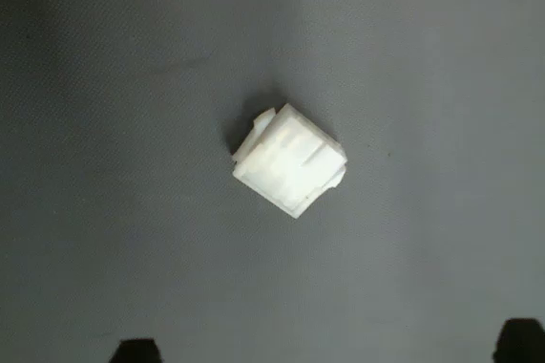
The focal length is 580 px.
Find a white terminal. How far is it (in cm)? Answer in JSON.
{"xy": [288, 160], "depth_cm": 16.7}
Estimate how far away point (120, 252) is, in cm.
18.3
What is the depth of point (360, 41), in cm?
16.6
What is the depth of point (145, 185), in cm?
17.5
